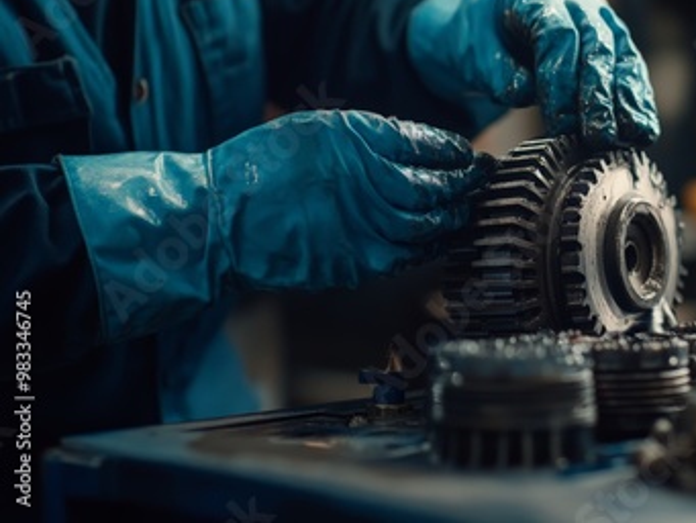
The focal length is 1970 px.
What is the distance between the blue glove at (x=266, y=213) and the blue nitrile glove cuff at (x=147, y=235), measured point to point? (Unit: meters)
Approximately 0.08 meters
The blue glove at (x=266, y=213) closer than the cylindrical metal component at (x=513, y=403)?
No
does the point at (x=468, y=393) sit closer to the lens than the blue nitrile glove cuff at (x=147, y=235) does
Yes
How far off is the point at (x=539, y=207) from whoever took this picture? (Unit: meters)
Approximately 1.33 meters
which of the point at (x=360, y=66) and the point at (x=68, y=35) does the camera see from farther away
The point at (x=360, y=66)
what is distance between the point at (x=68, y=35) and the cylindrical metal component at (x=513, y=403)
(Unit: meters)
Approximately 0.57 meters
